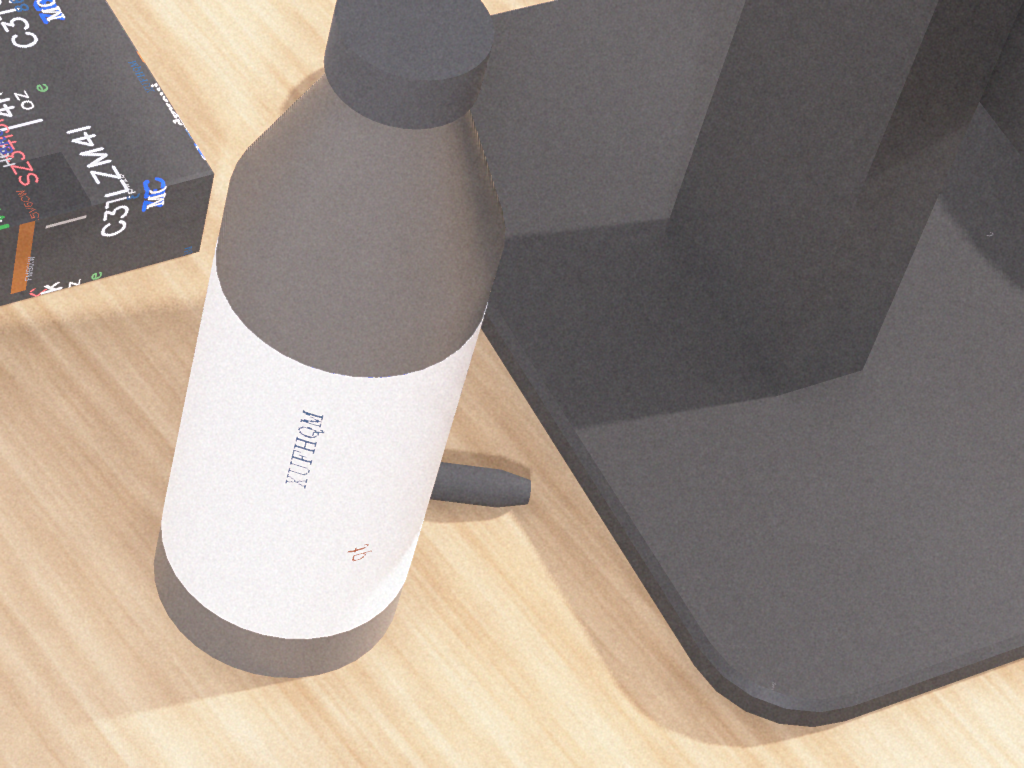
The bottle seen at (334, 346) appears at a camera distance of 65.1cm.
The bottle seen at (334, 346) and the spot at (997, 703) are 20.5cm apart.
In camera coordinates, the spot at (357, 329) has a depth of 64.7cm.
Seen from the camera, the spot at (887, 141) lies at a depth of 73.8cm.
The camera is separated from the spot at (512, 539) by 77.2cm.
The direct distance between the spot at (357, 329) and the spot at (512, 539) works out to 13.7cm.
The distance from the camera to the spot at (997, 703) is 77.0cm.
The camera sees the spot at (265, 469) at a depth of 68.3cm.
